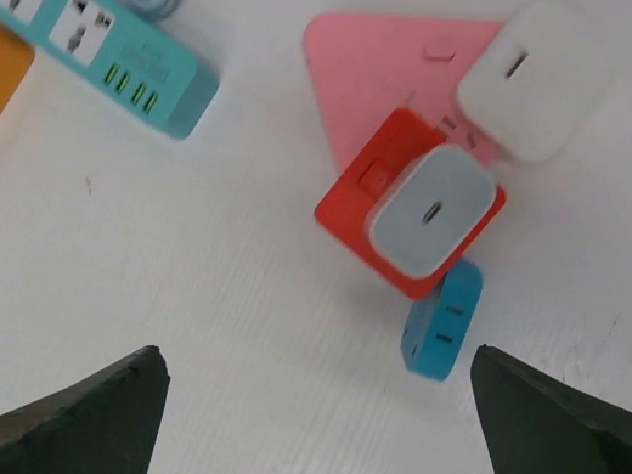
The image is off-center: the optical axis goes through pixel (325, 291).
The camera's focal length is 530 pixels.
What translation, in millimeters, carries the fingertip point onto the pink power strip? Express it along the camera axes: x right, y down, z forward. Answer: [34, -133, 114]
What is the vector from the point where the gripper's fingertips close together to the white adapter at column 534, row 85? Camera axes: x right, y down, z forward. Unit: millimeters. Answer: [98, -113, 93]
